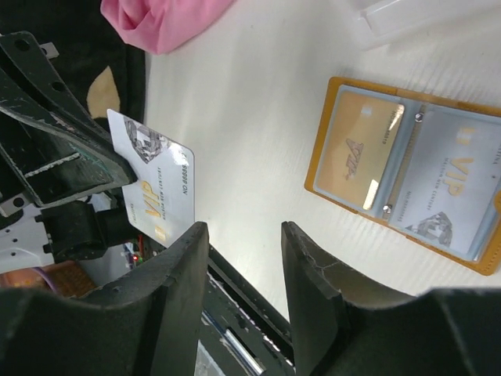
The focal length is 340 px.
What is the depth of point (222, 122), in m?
0.40
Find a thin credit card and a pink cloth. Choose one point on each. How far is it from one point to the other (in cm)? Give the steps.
Thin credit card: at (365, 123), depth ≈ 26.5 cm
Pink cloth: at (155, 23), depth ≈ 43.8 cm
Gap in the image plane ≈ 26.8 cm
Depth gap = 43.8 - 26.5 = 17.3 cm
Total distance = √(gap in the image plane² + depth gap²) = √(26.8² + 17.3²) = 31.9 cm
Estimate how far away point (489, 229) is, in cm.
21.5
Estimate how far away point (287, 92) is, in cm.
32.7
